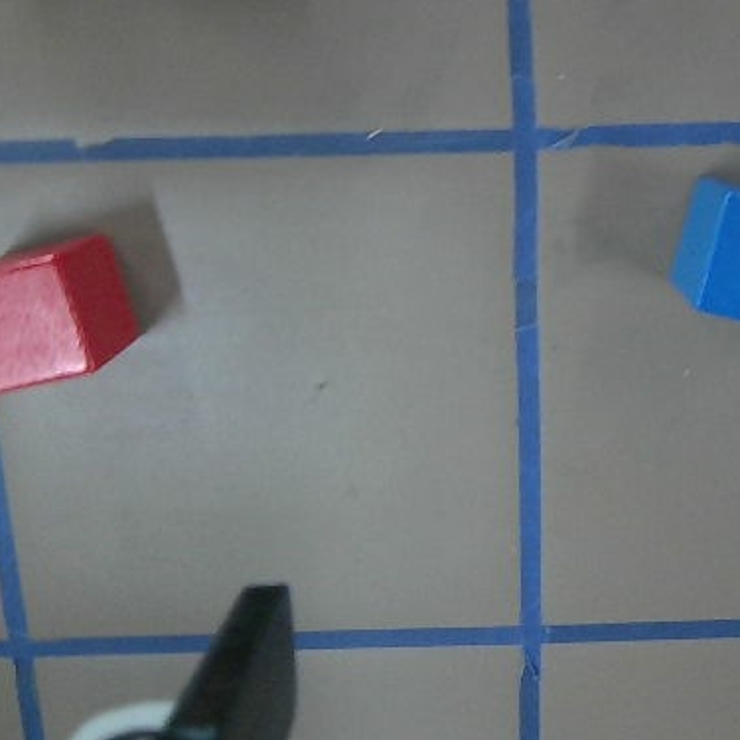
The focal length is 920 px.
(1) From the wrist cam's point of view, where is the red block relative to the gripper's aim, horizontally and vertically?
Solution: Left by 7.4 inches and up by 0.7 inches
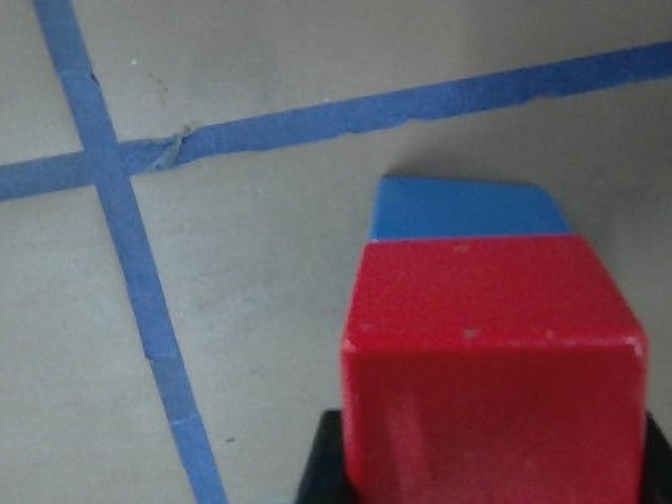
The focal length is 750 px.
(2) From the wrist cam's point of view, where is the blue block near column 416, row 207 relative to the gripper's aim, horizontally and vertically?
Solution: Left by 0.6 inches and up by 1.9 inches
